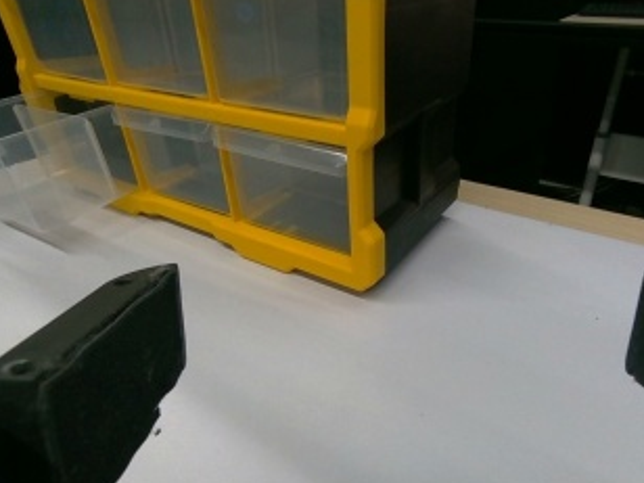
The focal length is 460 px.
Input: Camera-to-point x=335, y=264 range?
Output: ~31.9 centimeters
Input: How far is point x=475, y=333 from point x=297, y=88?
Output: ~18.9 centimeters
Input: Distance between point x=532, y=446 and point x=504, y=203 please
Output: ~27.0 centimeters
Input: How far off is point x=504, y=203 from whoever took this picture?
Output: ~43.0 centimeters
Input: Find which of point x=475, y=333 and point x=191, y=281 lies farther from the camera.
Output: Point x=191, y=281
